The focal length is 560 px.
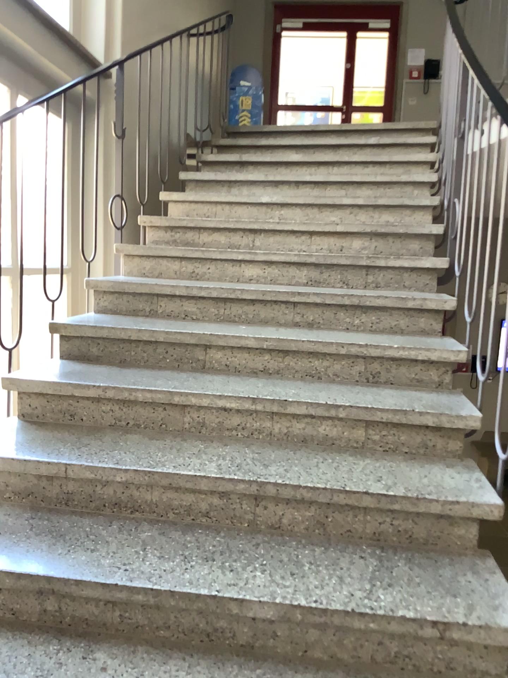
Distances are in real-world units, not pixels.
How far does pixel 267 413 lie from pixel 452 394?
2.14 feet

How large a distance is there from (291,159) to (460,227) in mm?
1833

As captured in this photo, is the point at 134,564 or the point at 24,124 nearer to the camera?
the point at 134,564

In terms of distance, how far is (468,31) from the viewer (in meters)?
3.87

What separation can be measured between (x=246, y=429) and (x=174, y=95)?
8.50ft

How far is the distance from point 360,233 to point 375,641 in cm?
202

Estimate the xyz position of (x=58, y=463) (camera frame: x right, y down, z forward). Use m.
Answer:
(-0.58, 0.39, 1.66)

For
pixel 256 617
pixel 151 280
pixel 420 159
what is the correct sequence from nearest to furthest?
1. pixel 256 617
2. pixel 151 280
3. pixel 420 159

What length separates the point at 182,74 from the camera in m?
3.67

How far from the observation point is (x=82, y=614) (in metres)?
1.37

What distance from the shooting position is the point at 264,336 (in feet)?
7.23

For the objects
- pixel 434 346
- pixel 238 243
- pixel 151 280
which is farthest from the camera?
pixel 238 243

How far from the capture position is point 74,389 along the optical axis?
1970mm

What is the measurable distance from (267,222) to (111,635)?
2239mm

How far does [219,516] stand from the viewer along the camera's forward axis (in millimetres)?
1615

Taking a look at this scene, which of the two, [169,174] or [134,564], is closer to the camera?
[134,564]

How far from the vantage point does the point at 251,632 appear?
1.33 metres

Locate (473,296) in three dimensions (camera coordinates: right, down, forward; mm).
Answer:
(826, -131, 2098)

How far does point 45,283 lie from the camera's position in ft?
9.43

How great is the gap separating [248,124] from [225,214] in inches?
70.6

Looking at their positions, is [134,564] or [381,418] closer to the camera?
[134,564]

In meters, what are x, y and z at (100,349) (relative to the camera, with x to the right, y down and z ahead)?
(-0.61, 0.07, 2.25)

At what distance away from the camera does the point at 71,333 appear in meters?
2.26
